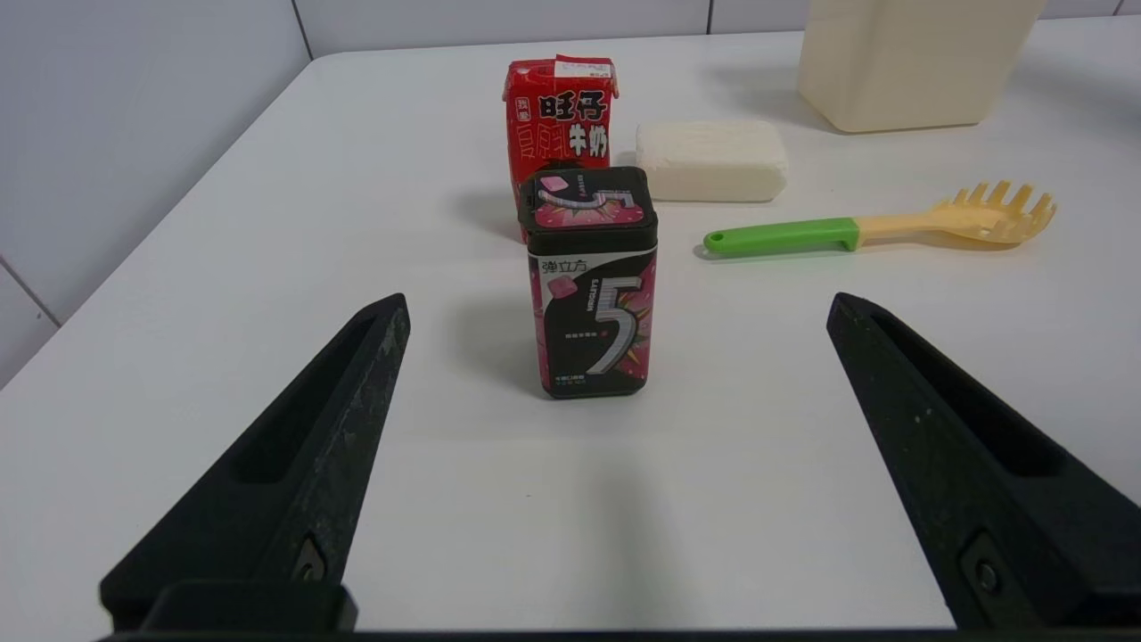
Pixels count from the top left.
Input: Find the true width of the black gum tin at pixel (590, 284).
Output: 39 mm
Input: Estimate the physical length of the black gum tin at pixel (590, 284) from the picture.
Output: 83 mm
